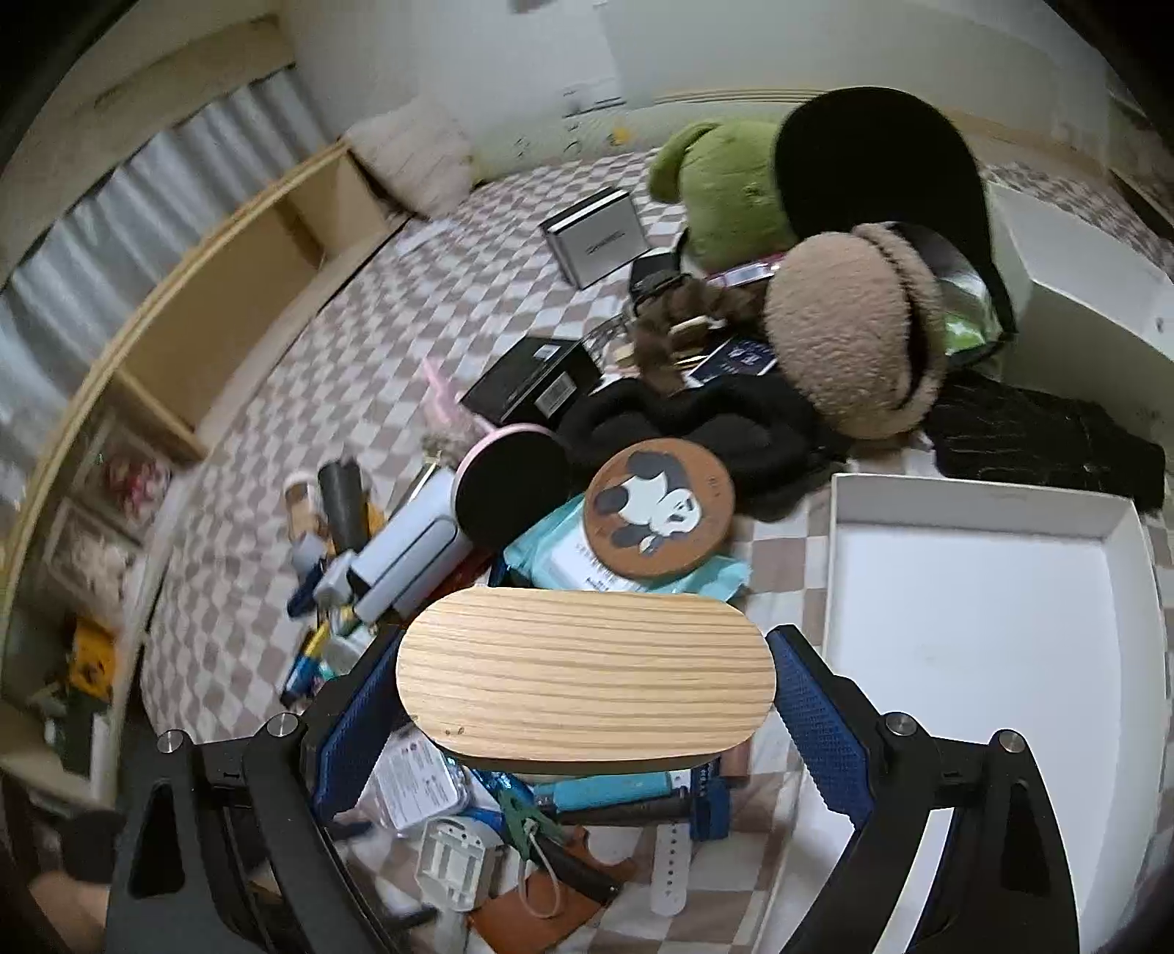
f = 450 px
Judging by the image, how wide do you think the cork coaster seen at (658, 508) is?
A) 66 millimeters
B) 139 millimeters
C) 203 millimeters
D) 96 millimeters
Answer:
D
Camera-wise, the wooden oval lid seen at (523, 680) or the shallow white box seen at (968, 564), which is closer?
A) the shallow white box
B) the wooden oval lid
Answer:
B
